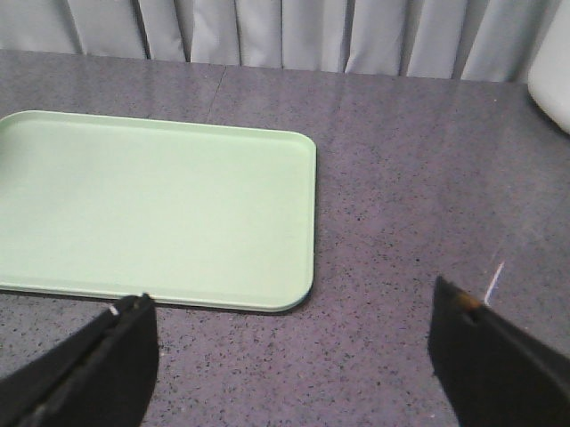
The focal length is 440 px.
From the camera, how far is the point at (411, 257)? Answer in a sentence.
Its depth is about 0.398 m.
depth of the point at (451, 311)
Answer in a sentence.
It's roughly 0.102 m from the lens.
Could you estimate how far the point at (320, 319) is from the camera? Tell me briefly.
0.342 m, roughly.
